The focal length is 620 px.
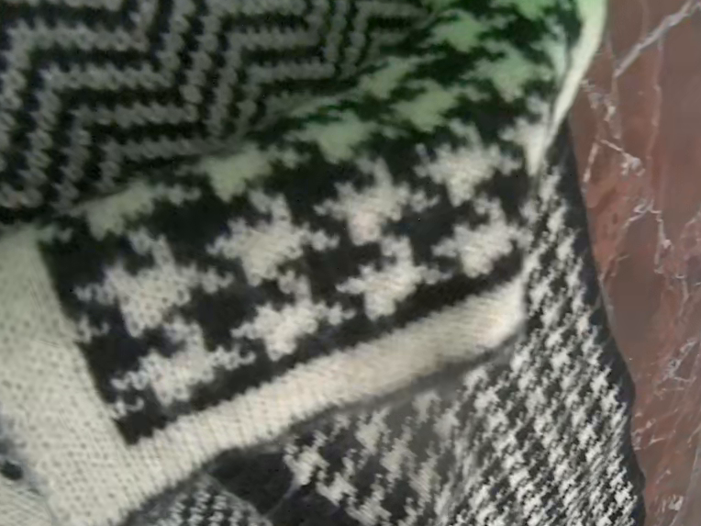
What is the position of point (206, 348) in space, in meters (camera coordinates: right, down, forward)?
(-0.029, 0.017, 0.133)

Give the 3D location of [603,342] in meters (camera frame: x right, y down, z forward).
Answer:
(0.155, 0.046, 0.356)

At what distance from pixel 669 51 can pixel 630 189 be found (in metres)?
0.069

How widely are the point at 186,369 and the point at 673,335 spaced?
436mm

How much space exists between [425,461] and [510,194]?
0.139 meters

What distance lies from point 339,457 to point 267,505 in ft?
0.104

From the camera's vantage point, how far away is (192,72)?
0.163 metres

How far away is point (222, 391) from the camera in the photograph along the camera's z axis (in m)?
0.136

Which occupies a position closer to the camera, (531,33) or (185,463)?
(185,463)

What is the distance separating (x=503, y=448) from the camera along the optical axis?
1.013ft

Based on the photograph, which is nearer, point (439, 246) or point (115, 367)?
point (115, 367)

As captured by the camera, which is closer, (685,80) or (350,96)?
(350,96)

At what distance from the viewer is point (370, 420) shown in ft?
0.766

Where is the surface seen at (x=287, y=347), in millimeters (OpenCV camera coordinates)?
(-13, 18, 140)

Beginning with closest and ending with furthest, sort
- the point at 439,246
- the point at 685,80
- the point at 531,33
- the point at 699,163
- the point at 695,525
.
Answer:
the point at 439,246 → the point at 531,33 → the point at 685,80 → the point at 699,163 → the point at 695,525

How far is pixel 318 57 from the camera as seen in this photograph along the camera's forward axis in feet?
0.607

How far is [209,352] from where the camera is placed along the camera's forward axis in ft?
0.436

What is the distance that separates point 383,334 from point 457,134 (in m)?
0.048

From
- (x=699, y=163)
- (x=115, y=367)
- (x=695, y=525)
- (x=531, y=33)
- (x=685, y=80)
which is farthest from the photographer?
(x=695, y=525)

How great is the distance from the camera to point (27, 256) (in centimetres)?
12.3

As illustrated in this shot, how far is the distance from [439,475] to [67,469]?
169mm

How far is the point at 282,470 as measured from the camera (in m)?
0.208

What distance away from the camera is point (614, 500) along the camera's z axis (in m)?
0.442
